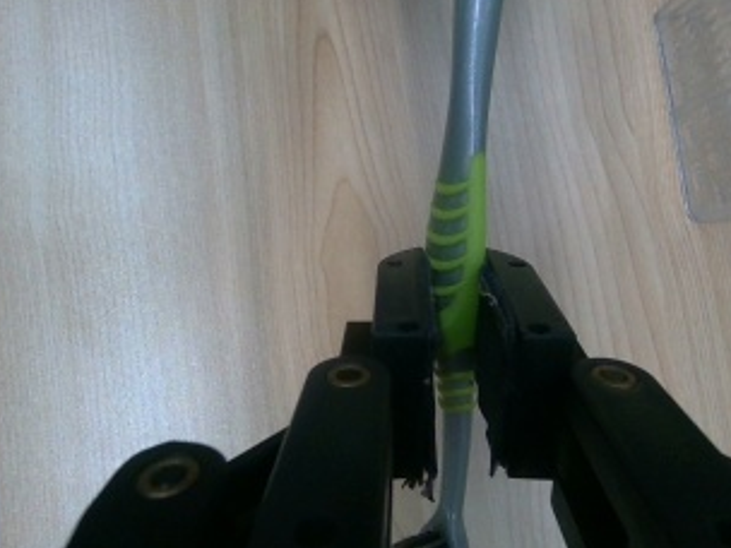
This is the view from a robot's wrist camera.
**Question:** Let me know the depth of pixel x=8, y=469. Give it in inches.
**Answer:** 7.1 in, roughly.

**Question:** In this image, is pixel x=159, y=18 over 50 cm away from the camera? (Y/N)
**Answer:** N

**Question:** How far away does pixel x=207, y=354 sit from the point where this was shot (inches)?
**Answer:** Roughly 7.5 in.

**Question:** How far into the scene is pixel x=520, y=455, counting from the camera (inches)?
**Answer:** That's 3.0 in.

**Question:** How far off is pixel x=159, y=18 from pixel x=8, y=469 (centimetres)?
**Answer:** They're about 16.7 cm apart.

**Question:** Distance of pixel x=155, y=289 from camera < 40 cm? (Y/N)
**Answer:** Y

